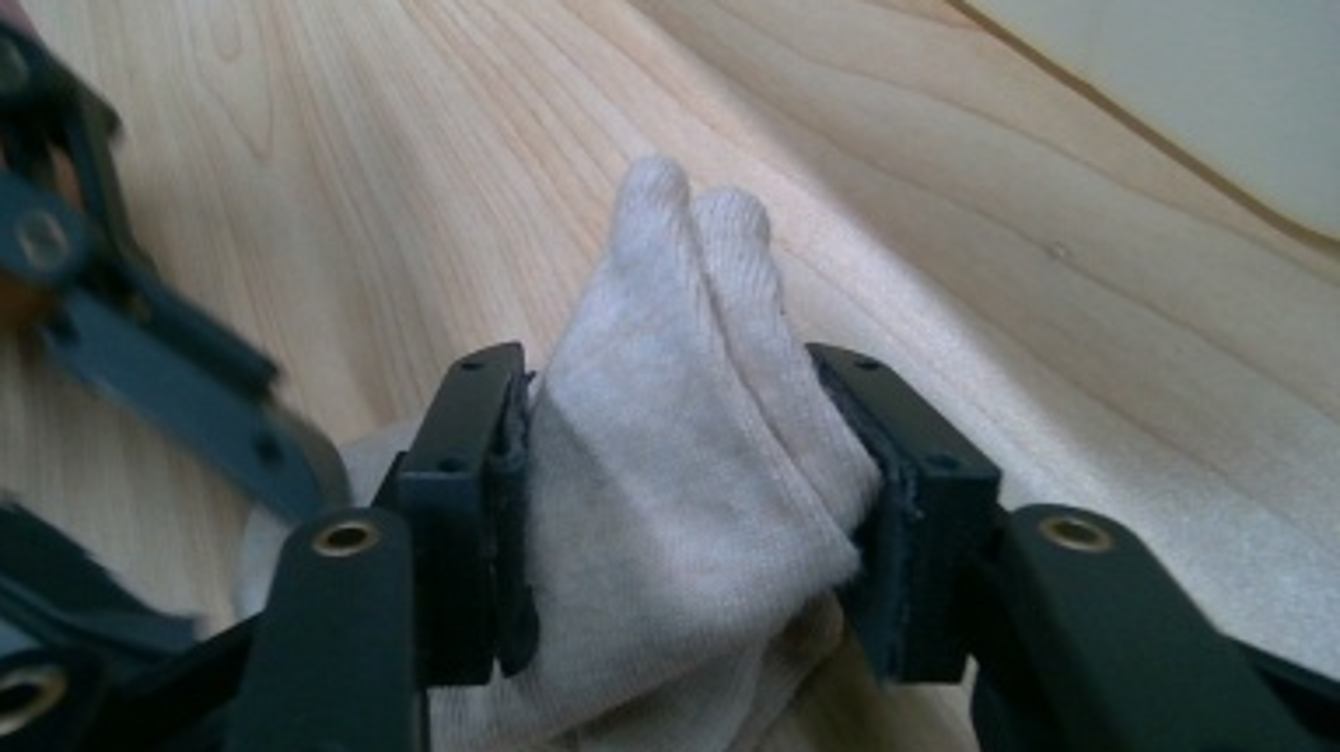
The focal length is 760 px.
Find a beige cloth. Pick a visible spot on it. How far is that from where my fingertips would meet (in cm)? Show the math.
Where the fingertips would meet: pixel (657, 397), depth ≈ 11.2 cm
Beige cloth: pixel (704, 470), depth ≈ 7.4 cm
Forward = object depth - fingertip depth = 7.4 - 11.2 = -3.8 cm
Right of the fingertips ≈ 0.2 cm
Down from the fingertips ≈ 0.5 cm
Total distance = √(forward² + right² + down²) = √((-3.8)² + 0.2² + 0.5²) = 3.8 cm
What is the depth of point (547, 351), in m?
0.135
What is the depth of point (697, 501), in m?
0.074
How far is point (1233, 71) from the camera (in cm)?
9.4
